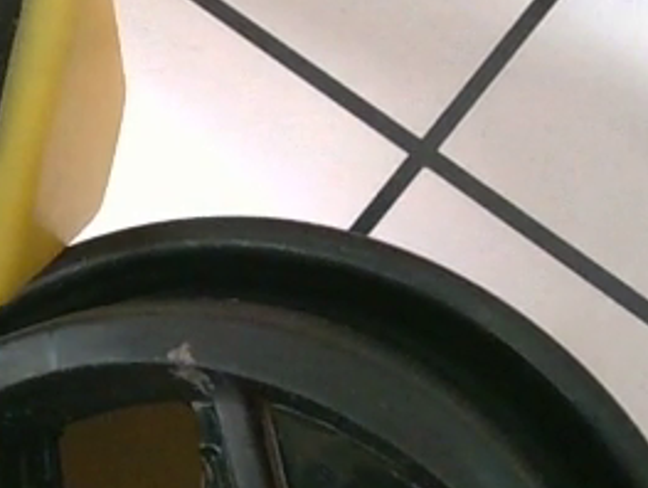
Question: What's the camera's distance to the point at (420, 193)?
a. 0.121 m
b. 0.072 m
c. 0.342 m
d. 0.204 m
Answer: d. 0.204 m

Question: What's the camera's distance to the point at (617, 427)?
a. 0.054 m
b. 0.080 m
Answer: b. 0.080 m

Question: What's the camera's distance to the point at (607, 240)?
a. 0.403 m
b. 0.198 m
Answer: b. 0.198 m

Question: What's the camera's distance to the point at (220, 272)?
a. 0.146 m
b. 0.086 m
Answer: b. 0.086 m

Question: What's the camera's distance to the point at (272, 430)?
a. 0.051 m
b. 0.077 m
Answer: b. 0.077 m

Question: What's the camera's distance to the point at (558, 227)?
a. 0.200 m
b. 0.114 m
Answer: a. 0.200 m

